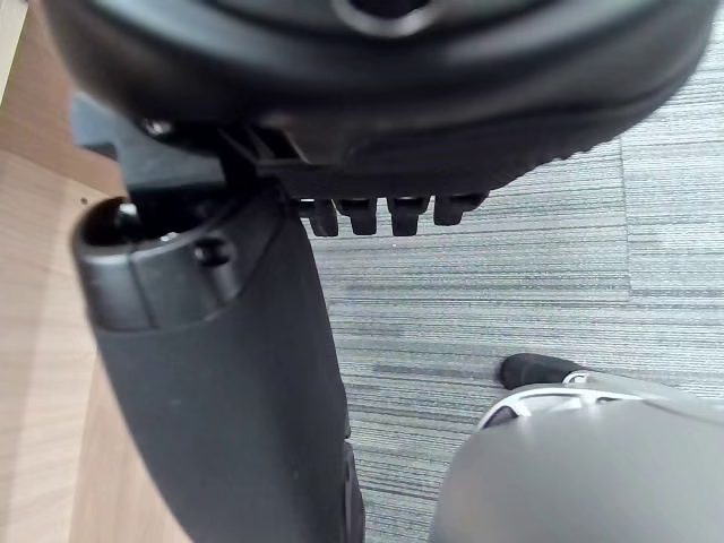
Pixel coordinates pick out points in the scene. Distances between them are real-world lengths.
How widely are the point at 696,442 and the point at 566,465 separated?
0.046 meters

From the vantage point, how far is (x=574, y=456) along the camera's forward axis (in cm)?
11.3

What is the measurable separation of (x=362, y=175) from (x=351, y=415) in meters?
0.569

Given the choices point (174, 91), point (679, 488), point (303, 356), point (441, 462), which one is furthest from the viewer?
point (441, 462)

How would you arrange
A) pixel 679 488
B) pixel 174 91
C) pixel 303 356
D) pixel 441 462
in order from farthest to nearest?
pixel 441 462 → pixel 679 488 → pixel 303 356 → pixel 174 91

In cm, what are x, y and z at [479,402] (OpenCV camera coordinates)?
(16.8, 19.5, 52.7)

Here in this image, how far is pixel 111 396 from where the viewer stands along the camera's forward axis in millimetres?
633

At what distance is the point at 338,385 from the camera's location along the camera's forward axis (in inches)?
3.29

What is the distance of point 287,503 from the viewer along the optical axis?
2.49 inches

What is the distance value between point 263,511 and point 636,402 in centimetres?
14.8

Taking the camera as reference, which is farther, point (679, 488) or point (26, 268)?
point (26, 268)

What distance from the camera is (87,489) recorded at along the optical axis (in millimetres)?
606

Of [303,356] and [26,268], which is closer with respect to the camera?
[303,356]

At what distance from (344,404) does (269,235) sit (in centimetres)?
5.2

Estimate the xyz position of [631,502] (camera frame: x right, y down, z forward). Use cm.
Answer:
(7.3, 6.4, 9.5)

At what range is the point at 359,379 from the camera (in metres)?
0.582

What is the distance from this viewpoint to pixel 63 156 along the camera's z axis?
1.752 feet

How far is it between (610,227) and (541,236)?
0.096m

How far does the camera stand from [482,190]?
0.077 meters

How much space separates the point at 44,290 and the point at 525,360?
0.785 meters

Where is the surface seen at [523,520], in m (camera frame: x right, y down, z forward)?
(0.045, 0.071, 0.100)

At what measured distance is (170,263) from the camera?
0.047m

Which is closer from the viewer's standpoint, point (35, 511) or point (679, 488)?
point (679, 488)
